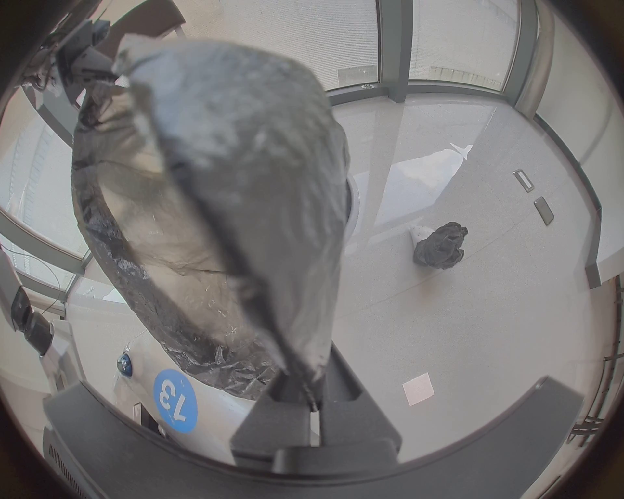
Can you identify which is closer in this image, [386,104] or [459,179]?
[459,179]

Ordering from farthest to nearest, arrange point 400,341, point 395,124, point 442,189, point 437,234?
point 395,124, point 442,189, point 400,341, point 437,234

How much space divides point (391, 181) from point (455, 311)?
42.6cm

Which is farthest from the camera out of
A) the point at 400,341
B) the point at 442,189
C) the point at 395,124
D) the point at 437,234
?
the point at 395,124

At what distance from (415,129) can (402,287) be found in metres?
0.681

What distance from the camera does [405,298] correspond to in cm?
38.2

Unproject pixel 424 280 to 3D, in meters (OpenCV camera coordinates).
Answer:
(0.292, 0.079, 0.385)

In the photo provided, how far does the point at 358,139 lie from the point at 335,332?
2.240ft

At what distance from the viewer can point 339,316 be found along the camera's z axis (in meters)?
0.400

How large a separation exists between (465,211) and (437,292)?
285mm

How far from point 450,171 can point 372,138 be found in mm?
325

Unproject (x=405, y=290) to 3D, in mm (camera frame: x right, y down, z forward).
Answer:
(238, 103, 388)

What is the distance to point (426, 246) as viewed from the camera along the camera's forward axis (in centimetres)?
31.3

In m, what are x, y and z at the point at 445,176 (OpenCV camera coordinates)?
(0.465, -0.255, 0.461)

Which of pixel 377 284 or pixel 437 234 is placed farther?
pixel 377 284

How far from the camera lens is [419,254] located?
0.367m

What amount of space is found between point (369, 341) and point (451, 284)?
10.50 inches

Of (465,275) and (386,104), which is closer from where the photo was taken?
(465,275)

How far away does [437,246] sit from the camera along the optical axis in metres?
0.269

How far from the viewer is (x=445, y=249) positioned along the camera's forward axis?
0.255 metres

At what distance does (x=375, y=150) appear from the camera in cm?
54.6

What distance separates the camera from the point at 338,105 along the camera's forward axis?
0.707 m

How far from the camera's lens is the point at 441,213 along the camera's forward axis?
1.392ft
